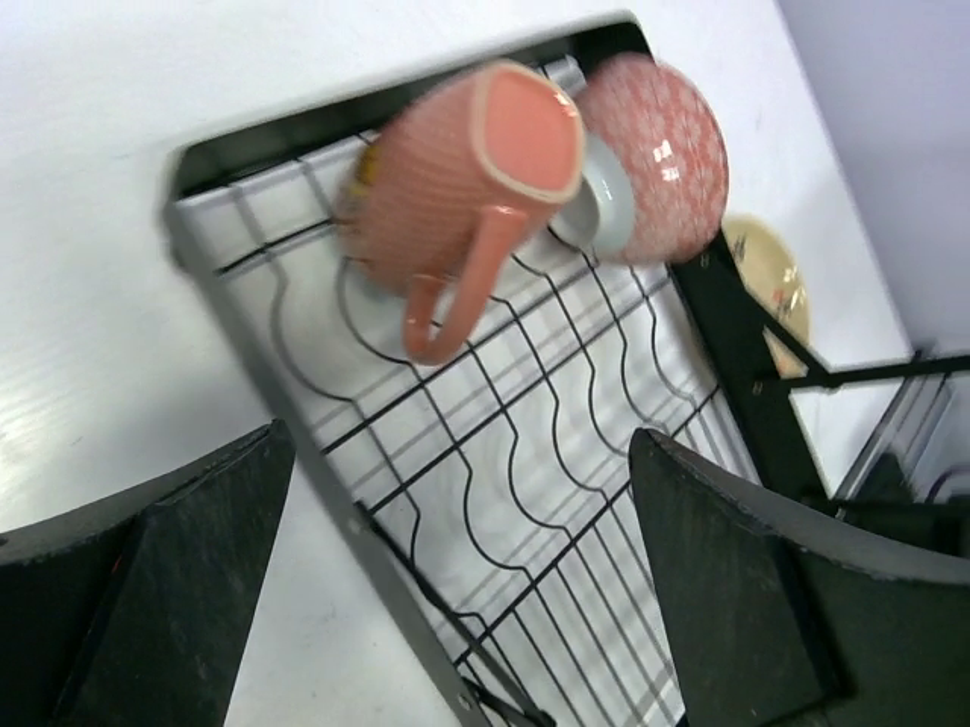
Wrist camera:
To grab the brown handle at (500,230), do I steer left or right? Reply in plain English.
It's right for the brown handle at (500,230).
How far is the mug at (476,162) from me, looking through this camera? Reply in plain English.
That's 20 centimeters.
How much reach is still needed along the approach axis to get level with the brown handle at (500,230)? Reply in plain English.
About 10 centimeters along the axis.
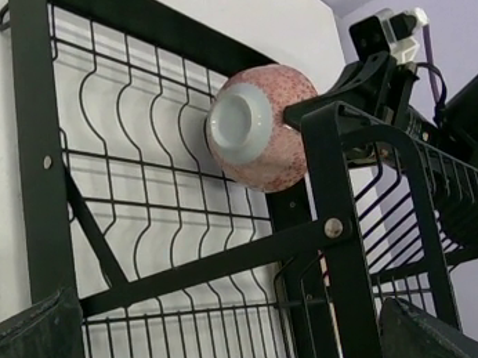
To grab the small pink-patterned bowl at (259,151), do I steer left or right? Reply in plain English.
It's right for the small pink-patterned bowl at (259,151).
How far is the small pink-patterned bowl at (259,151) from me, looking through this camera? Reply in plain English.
That's 48 centimeters.
